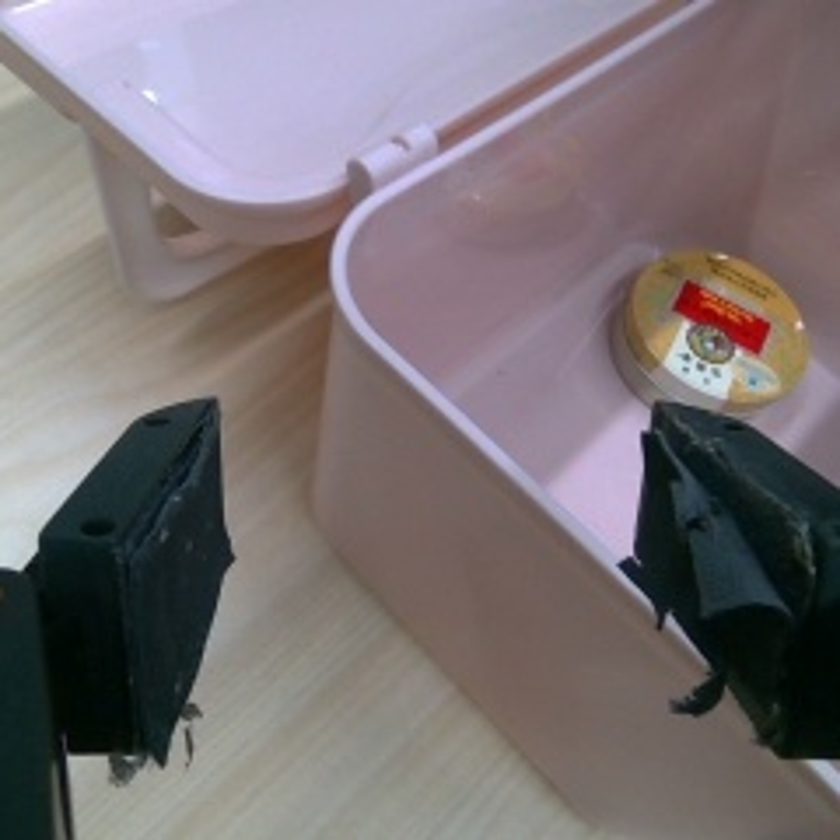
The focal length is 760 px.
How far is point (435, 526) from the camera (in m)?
0.170
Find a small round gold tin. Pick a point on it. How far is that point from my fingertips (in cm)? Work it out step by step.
Where the fingertips would meet: at (435, 470), depth ≈ 11.4 cm
Small round gold tin: at (708, 341), depth ≈ 28.1 cm
Ahead = object depth − fingertip depth = 28.1 − 11.4 = 16.7 cm
Right of the fingertips ≈ 11.6 cm
Down from the fingertips ≈ -3.7 cm
Straight-line distance = √(ahead² + right² + down²) = √(16.7² + 11.6² + (-3.7)²) = 20.7 cm
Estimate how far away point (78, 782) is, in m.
0.210
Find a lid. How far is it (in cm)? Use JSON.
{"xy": [232, 92], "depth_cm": 21.4}
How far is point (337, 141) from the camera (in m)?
0.201
